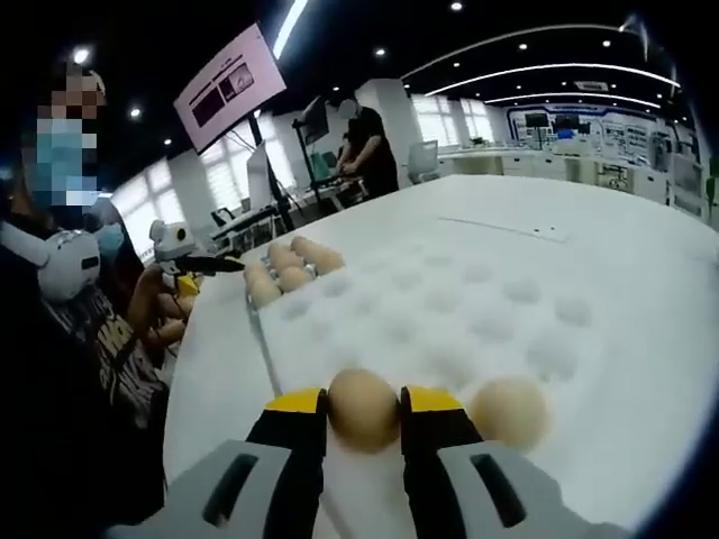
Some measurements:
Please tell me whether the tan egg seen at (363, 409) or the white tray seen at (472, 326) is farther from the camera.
The white tray.

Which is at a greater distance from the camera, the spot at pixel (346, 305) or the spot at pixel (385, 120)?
The spot at pixel (385, 120).

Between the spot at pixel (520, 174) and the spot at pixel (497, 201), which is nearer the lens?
The spot at pixel (497, 201).

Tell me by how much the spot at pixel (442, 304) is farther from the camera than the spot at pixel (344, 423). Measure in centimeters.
10.7 cm.

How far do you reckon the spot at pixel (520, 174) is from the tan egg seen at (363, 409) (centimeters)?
282.9 cm.

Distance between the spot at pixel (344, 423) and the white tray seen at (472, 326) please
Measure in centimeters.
12.2 cm.

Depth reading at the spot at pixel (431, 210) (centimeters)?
57.6 cm.

